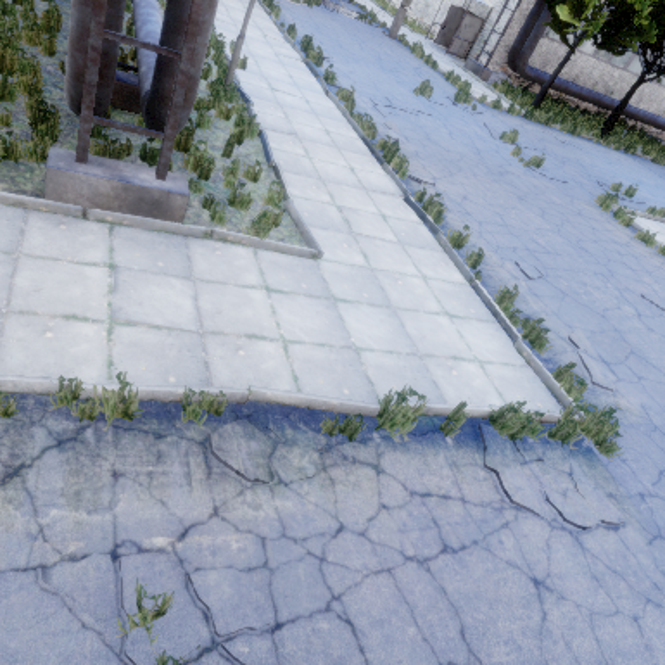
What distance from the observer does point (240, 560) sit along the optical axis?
4.33 metres

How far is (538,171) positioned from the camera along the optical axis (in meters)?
18.4

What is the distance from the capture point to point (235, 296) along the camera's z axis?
6960 mm

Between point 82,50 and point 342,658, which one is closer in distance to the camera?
point 342,658

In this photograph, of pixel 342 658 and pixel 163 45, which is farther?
pixel 163 45

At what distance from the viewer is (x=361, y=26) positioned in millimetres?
29264

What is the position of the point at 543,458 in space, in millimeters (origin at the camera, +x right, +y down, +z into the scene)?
(2504, 1514, 6849)

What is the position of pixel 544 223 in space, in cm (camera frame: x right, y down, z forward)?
(527, -273, 1430)

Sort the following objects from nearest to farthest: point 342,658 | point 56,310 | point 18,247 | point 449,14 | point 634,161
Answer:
point 342,658 → point 56,310 → point 18,247 → point 634,161 → point 449,14

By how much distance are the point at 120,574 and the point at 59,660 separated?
64 cm

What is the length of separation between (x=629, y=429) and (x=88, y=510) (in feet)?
24.0

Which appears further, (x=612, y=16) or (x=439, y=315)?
(x=612, y=16)

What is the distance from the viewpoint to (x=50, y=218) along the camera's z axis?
6693 millimetres

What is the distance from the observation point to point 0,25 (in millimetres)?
10533

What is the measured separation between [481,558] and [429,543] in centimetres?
54

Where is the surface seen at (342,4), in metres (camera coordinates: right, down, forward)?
(0.52, -19.28, 32.57)

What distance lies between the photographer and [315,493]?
16.8ft

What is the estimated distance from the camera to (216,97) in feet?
39.4

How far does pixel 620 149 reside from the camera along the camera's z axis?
1111 inches

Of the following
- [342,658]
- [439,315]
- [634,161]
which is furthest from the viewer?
[634,161]

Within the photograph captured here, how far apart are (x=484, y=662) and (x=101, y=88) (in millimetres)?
7306

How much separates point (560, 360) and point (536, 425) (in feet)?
7.82

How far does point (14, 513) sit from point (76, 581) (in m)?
0.71
